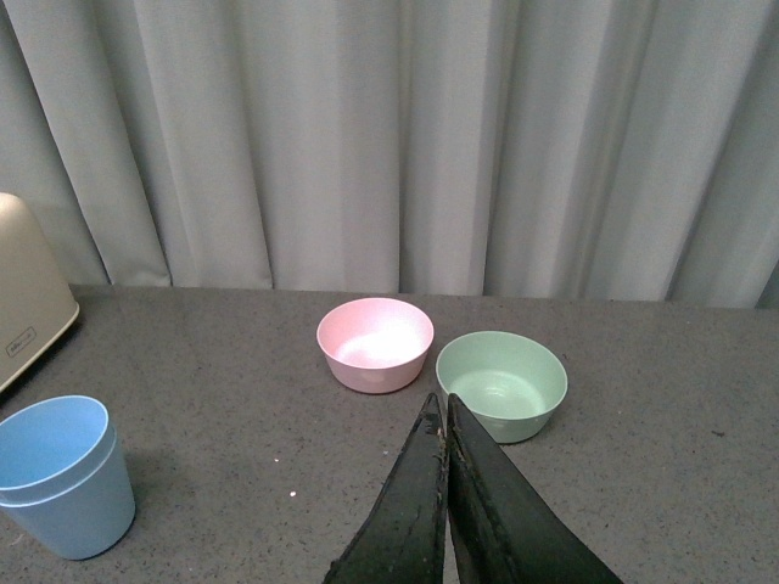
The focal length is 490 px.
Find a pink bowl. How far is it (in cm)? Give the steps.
Pixel: (374, 340)
Opposite edges: (320, 346), (429, 346)
Apparent size = 429 - 320 = 109 px
Real size ~ 11.3 cm
Distance from the camera = focal length * real size / apparent size = 490 * 11.3 / 109 = 50.8 cm
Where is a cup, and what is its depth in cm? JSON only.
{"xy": [66, 492], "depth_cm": 29.6}
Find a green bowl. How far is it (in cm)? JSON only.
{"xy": [509, 380], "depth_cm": 49.8}
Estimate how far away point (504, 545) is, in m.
0.06
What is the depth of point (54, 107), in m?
0.51
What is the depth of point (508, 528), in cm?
6.5
